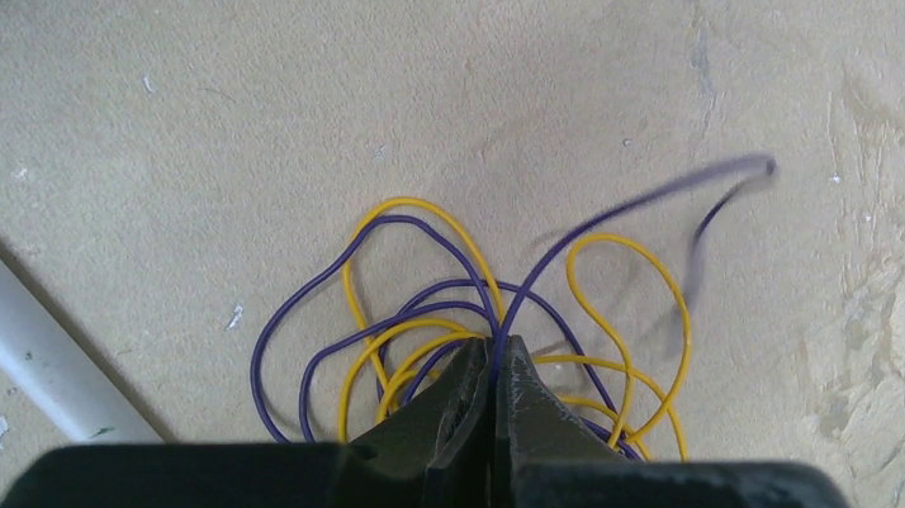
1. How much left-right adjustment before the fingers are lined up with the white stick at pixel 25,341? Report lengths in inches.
4.0 inches to the left
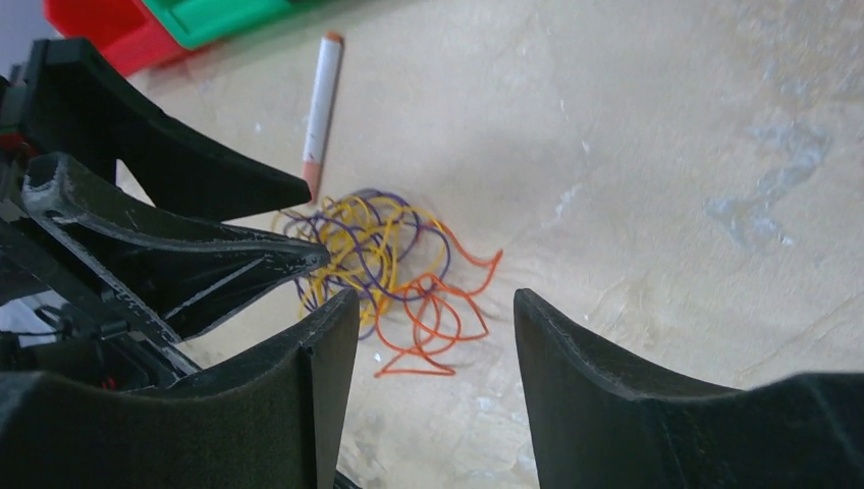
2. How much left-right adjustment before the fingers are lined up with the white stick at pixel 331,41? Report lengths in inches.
2.9 inches to the left
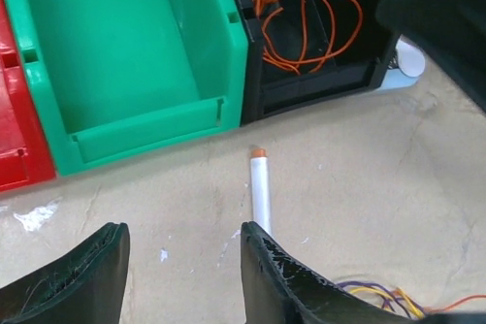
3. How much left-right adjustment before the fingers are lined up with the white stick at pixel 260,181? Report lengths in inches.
1.9 inches to the right
